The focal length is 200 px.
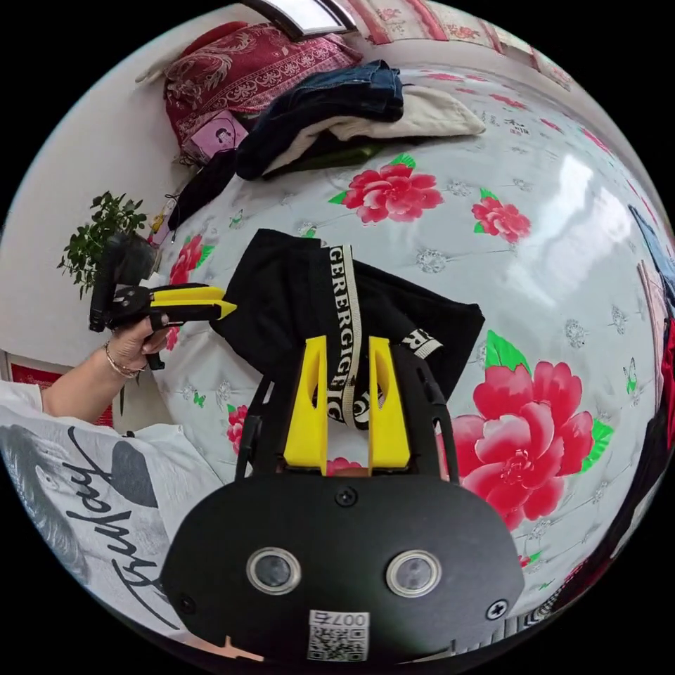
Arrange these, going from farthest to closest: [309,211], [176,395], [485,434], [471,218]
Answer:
[176,395], [309,211], [471,218], [485,434]

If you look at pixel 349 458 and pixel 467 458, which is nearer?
pixel 467 458

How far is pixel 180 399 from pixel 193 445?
0.352ft

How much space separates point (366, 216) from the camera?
0.829ft

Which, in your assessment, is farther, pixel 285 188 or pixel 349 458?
pixel 285 188

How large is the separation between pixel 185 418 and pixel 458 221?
58.8 cm

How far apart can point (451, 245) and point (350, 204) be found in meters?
0.168

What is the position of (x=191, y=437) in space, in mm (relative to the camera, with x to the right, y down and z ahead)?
(-296, 192, 309)

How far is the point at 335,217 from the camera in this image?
273 millimetres

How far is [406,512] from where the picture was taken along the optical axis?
0.039m

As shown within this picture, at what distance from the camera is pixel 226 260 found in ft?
1.179

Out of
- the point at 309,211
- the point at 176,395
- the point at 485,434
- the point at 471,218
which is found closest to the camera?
the point at 485,434

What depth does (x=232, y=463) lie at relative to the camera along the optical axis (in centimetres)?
26.2

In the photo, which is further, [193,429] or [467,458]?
[193,429]

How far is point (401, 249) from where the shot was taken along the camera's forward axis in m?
0.224

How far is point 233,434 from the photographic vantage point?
0.273m

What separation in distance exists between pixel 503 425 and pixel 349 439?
0.168 metres

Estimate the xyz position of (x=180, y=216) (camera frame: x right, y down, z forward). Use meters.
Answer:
(-0.639, -0.514, 0.550)

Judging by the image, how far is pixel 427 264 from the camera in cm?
20.9

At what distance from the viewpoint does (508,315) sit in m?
0.165

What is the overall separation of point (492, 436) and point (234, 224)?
1.960ft

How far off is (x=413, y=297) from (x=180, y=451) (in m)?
0.489

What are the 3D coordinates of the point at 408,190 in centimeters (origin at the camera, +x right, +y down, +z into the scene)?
(10.8, -23.2, 23.5)
